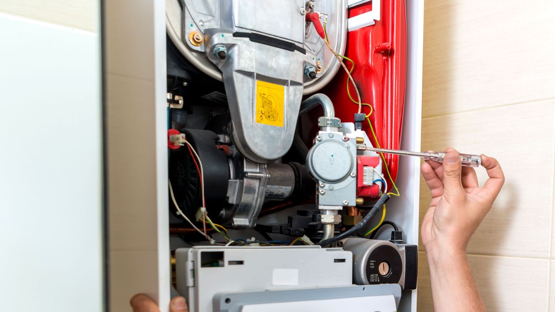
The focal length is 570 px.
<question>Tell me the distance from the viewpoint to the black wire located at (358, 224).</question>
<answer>In camera coordinates, the black wire located at (358, 224) has a depth of 83.4 cm.</answer>
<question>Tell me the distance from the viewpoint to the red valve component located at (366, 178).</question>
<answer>In camera coordinates, the red valve component located at (366, 178) has a depth of 82.8 cm.</answer>
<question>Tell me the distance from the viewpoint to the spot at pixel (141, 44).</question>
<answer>In camera coordinates, the spot at pixel (141, 44) has a depth of 69.6 cm.</answer>
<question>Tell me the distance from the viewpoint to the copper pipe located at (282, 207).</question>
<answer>In camera coordinates, the copper pipe located at (282, 207) has a depth of 91.3 cm.</answer>
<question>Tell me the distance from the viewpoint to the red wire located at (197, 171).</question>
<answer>In camera coordinates, the red wire located at (197, 171) has a depth of 75.3 cm.</answer>
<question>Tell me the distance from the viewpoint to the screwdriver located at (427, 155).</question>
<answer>In camera coordinates, the screwdriver located at (427, 155) has a depth of 83.4 cm.</answer>
